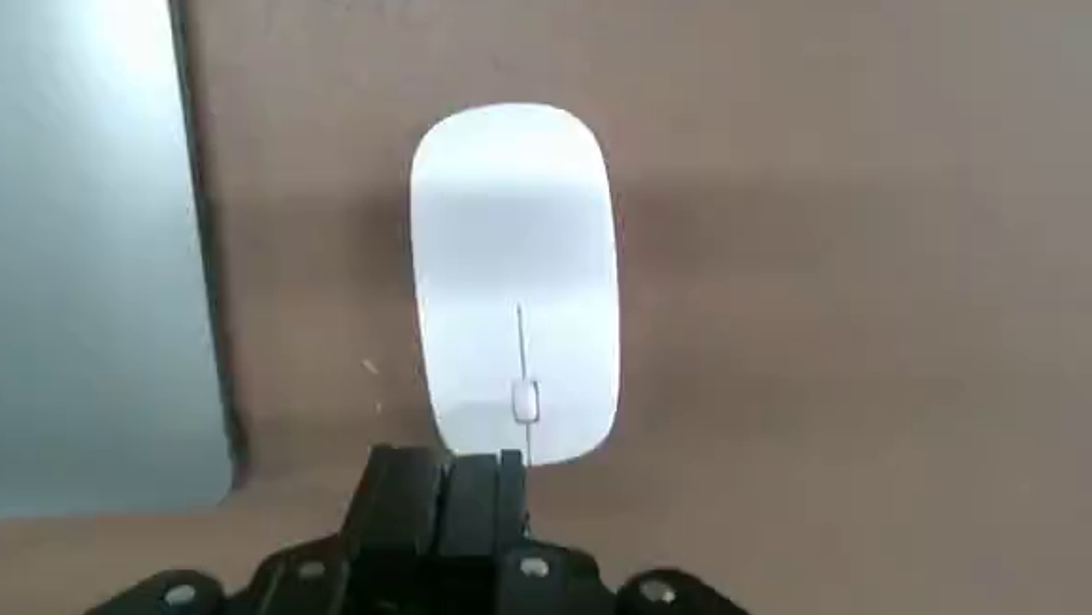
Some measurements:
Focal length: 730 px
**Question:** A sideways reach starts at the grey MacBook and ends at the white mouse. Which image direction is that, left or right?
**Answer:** Right

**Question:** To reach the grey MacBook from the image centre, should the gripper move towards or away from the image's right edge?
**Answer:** Away from

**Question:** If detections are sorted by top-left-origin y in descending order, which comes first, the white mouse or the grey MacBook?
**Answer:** The grey MacBook

